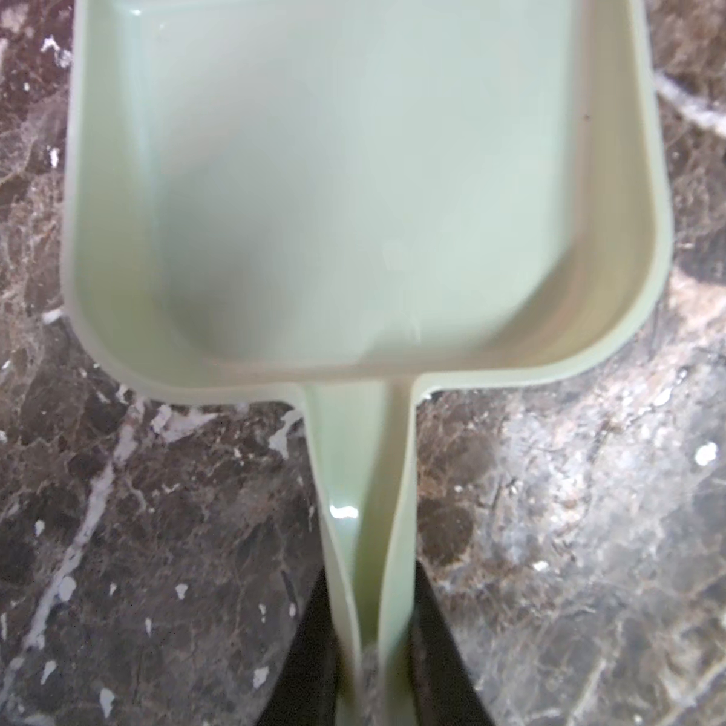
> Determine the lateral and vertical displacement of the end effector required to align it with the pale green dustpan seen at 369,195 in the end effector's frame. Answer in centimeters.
right by 0.1 centimeters, up by 7.4 centimeters
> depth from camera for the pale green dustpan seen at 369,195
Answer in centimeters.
10.7 centimeters
